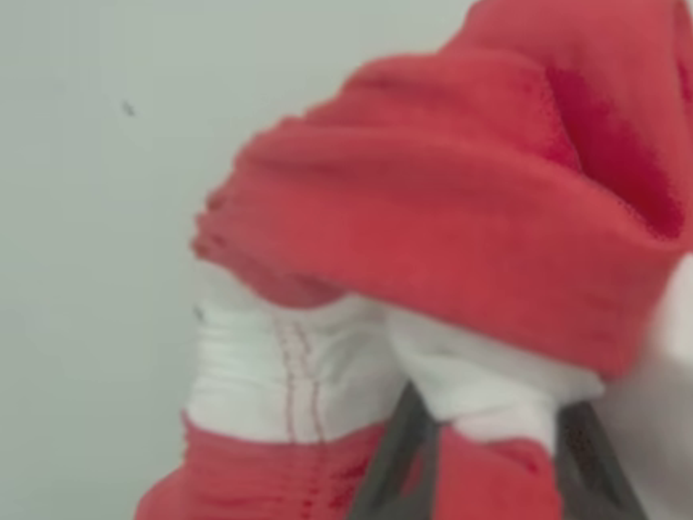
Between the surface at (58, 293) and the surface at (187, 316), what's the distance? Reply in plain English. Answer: I'd say 6.9 cm.
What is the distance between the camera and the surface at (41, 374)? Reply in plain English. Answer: 46.1 cm from the camera.
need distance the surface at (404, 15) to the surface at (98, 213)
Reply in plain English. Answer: Around 19.5 cm.
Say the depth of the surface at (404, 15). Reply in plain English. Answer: The surface at (404, 15) sits about 44.2 cm away.
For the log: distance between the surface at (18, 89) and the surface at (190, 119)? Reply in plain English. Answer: approx 7.9 cm
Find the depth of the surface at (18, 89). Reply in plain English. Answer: The surface at (18, 89) sits about 40.3 cm away.
